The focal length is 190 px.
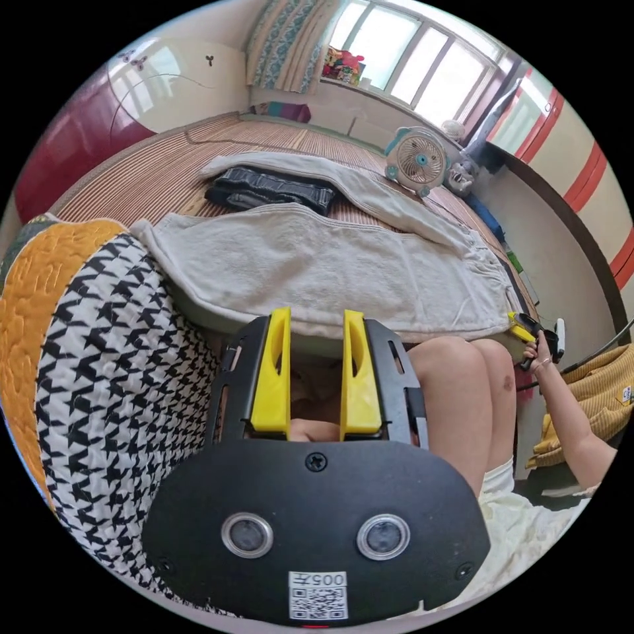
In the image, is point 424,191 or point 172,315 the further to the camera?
point 424,191

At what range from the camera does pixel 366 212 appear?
0.54m

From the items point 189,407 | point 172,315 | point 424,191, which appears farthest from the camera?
point 424,191

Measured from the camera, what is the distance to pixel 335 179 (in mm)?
455

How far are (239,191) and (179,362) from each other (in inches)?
15.58

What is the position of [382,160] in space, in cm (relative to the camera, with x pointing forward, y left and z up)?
(113.6, -52.6, 132.4)

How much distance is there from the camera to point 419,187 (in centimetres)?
84.5

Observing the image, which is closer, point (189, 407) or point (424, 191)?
point (189, 407)

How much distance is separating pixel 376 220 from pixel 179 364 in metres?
0.66

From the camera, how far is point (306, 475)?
4.4 centimetres

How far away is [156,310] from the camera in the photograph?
215 millimetres

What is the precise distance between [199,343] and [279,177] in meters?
0.48

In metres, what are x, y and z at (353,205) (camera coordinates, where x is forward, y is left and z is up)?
(0.553, -0.118, 0.392)

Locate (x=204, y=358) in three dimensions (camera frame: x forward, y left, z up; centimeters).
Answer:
(37.8, 26.5, -8.6)

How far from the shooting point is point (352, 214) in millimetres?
529

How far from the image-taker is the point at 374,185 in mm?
523

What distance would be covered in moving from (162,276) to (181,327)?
9.7cm

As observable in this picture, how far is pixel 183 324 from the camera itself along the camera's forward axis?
0.29 meters

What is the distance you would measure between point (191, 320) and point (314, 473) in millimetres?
401

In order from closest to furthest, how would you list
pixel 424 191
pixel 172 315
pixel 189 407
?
1. pixel 172 315
2. pixel 189 407
3. pixel 424 191

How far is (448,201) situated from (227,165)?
1.76 metres

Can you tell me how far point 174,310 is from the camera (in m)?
0.27
